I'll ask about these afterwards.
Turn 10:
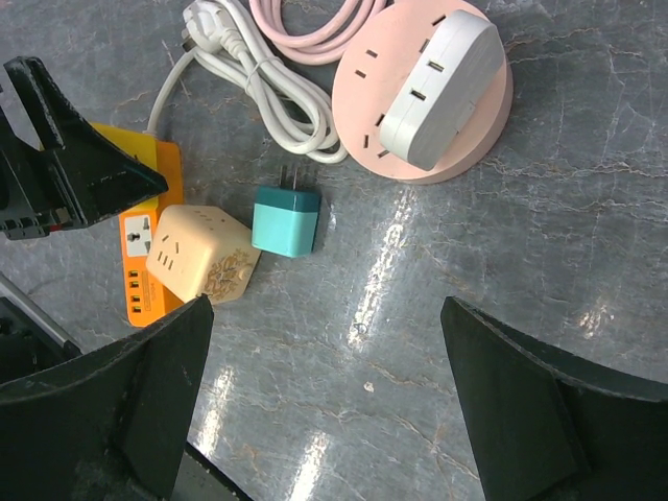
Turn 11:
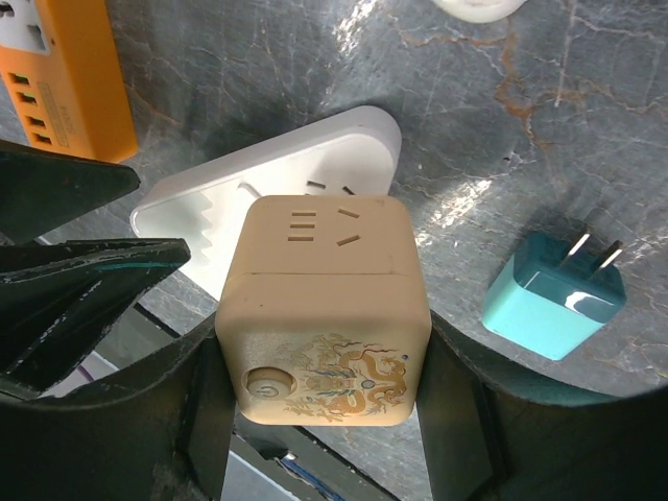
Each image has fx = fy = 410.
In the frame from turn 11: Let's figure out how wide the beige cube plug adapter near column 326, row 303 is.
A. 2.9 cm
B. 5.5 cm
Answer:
B. 5.5 cm
